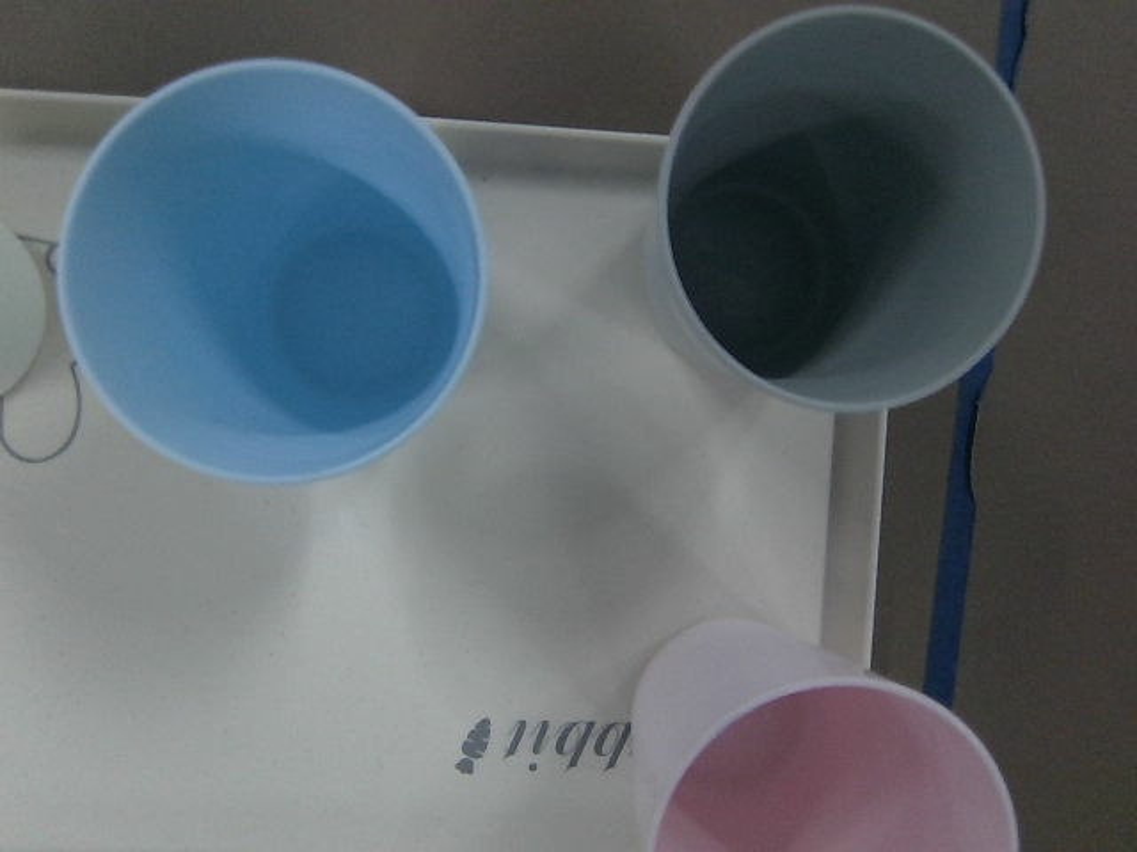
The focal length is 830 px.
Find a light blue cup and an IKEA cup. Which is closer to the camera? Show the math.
Light blue cup: pixel (274, 249), depth ≈ 21.7 cm
IKEA cup: pixel (771, 746), depth ≈ 24.4 cm
Depths: 21.7 < 24.4
Closer: light blue cup
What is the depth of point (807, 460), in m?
0.245
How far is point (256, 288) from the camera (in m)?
0.218
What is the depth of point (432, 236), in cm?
21.2
